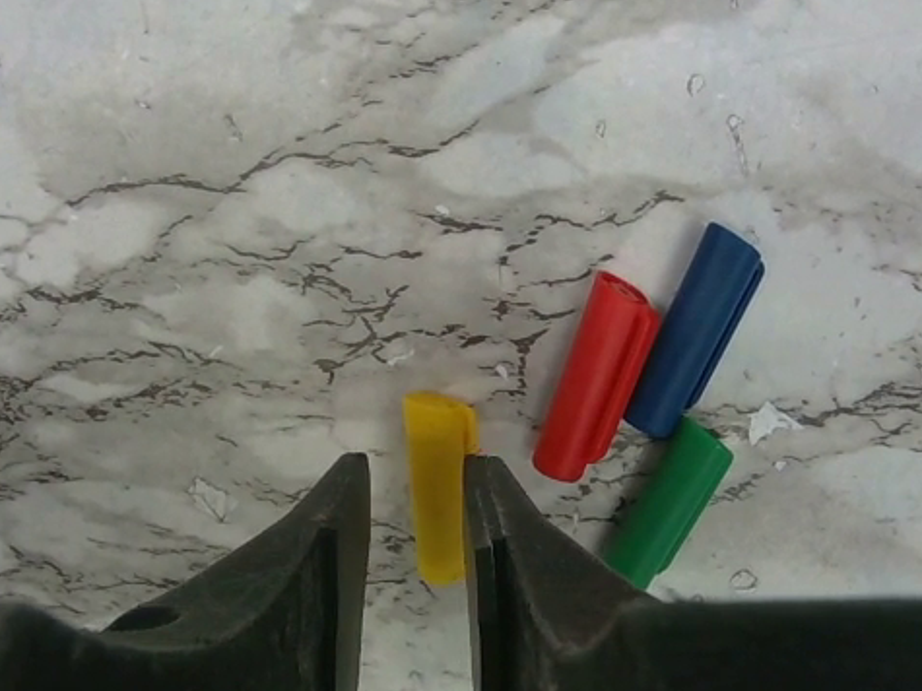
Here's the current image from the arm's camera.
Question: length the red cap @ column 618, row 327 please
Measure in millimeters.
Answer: I make the red cap @ column 618, row 327 about 41 mm.

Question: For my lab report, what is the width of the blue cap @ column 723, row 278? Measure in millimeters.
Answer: Somewhere near 12 mm.

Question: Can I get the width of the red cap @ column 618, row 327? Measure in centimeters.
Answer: 1.3 cm or so.

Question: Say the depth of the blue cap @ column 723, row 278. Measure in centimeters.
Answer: Maybe 14.1 cm.

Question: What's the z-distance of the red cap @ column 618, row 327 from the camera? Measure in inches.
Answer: The red cap @ column 618, row 327 sits about 5.7 in away.

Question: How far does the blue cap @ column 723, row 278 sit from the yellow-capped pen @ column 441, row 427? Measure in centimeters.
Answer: Just about 6.2 cm.

